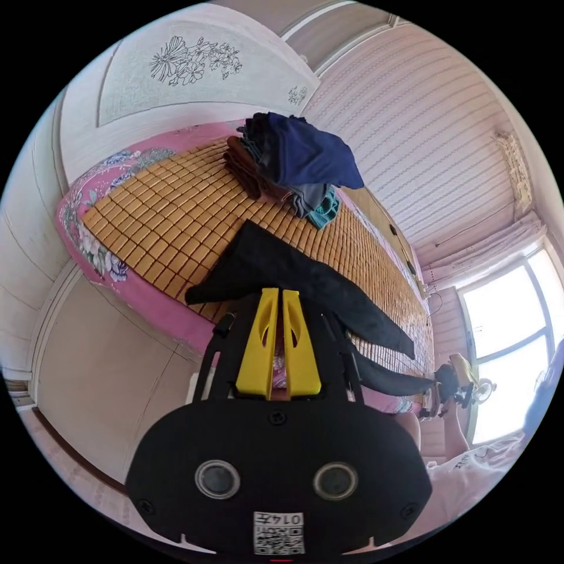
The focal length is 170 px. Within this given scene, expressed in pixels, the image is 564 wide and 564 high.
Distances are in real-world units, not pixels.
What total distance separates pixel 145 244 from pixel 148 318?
18.5 centimetres

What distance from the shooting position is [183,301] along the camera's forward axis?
34.2cm

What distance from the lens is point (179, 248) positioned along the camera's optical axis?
1.224 ft

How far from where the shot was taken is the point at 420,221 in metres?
2.21

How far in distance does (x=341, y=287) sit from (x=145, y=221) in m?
0.71

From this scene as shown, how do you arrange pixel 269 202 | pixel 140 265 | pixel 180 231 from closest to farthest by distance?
pixel 140 265, pixel 180 231, pixel 269 202

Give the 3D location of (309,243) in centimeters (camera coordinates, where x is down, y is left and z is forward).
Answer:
(-19.0, -10.8, 68.6)

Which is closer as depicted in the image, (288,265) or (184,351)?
(288,265)

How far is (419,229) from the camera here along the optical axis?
2.31 metres

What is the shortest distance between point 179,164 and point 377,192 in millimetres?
2821

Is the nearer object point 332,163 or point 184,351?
point 332,163

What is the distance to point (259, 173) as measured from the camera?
481 millimetres

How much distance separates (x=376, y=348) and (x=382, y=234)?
1279 millimetres

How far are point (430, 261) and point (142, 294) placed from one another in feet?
13.69

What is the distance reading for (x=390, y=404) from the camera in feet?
2.24

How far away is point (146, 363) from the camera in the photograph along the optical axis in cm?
70.4

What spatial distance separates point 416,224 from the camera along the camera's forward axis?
2278 millimetres

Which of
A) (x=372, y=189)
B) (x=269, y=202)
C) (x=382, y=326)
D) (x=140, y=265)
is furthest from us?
(x=372, y=189)

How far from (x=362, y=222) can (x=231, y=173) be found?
1080 mm

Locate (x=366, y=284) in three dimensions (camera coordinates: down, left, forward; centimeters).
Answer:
(-2.3, -46.2, 86.8)

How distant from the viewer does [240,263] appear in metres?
0.45

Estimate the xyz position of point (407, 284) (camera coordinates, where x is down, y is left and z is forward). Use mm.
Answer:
(-42, -1280, 1441)

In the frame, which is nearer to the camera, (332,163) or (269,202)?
(332,163)
